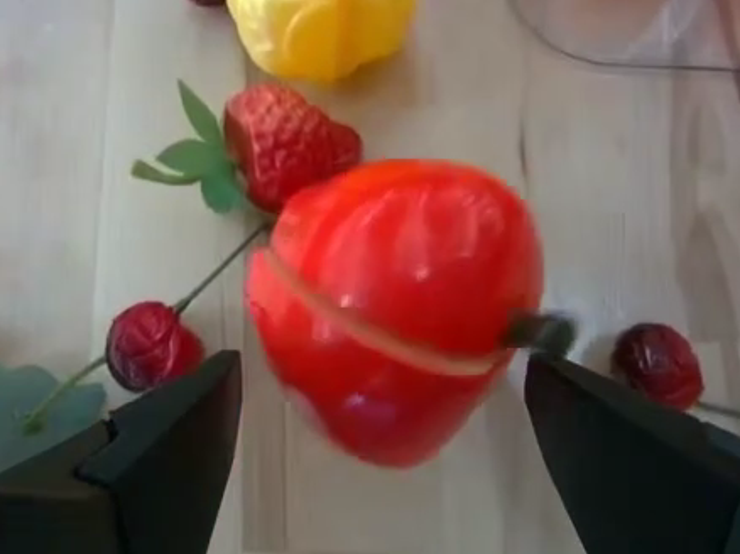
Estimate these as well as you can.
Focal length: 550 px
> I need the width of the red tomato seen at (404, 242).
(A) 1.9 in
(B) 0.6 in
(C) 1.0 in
A
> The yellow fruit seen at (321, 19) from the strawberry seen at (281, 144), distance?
1.2 in
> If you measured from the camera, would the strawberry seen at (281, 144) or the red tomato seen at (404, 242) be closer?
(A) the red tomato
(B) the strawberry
A
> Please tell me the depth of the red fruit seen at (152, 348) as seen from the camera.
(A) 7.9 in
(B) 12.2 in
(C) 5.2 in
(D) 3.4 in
C
